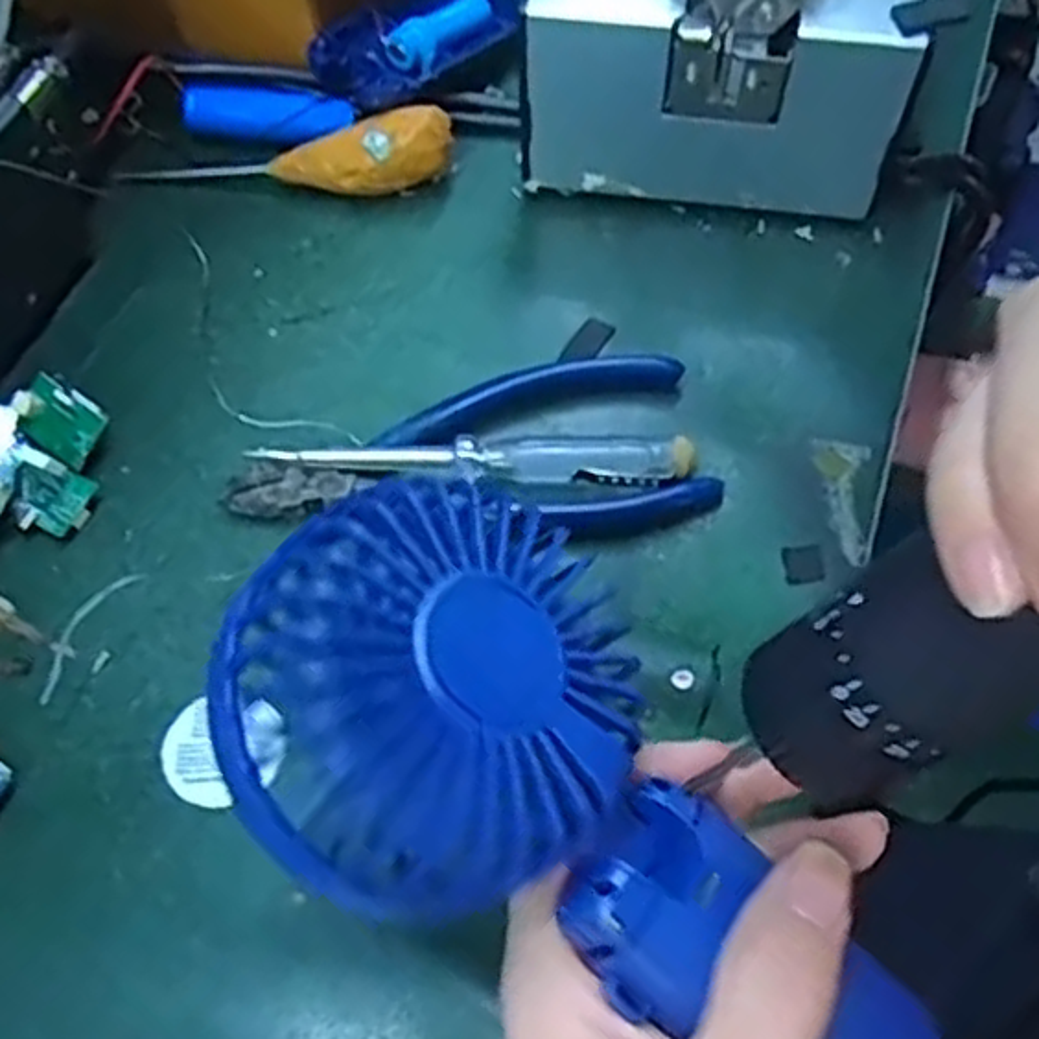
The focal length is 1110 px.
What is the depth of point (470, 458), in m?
0.35
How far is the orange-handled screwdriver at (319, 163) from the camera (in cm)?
40.9
